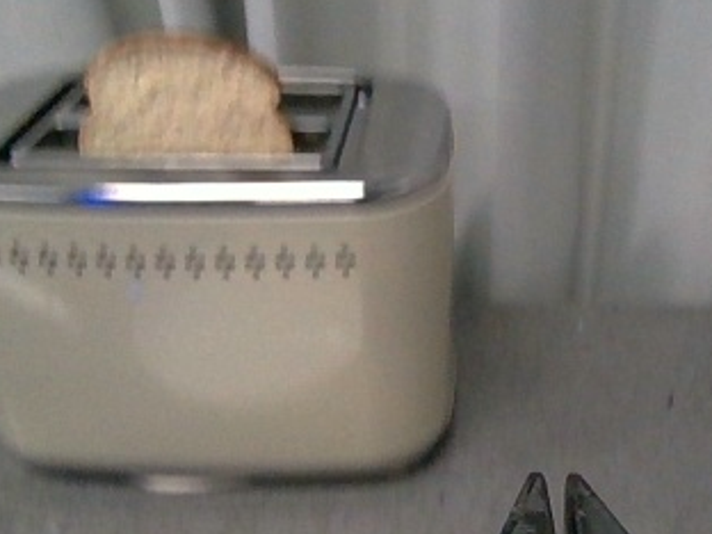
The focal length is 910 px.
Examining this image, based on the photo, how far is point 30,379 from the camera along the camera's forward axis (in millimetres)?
469

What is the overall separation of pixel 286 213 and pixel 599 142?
308 millimetres

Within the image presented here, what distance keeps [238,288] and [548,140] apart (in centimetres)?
28.1

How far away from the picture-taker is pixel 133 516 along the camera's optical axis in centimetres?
49.0

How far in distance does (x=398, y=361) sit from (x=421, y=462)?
88mm

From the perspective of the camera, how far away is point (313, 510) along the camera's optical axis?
1.591 feet

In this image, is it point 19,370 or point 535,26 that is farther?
point 535,26

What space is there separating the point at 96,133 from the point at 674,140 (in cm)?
36.4

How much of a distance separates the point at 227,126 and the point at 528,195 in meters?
0.254

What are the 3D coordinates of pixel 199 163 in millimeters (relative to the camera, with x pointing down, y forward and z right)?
(-47, 423, -70)

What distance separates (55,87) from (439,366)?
0.258m

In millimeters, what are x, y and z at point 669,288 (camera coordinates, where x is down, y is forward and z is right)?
(16, 648, 230)

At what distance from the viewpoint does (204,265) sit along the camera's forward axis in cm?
42.1

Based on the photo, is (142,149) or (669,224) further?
(669,224)

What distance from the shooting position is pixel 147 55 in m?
0.447

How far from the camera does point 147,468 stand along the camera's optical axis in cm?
49.3

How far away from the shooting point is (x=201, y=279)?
1.386 feet

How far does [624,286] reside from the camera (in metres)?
0.671

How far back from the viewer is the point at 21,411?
0.482 meters

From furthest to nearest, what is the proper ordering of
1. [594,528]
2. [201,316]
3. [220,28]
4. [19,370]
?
[220,28]
[19,370]
[201,316]
[594,528]

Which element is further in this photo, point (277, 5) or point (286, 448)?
point (277, 5)

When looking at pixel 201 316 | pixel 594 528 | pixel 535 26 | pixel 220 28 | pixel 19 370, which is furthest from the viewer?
pixel 220 28

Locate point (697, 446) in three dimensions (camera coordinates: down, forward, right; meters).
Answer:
(0.104, 0.505, 0.197)
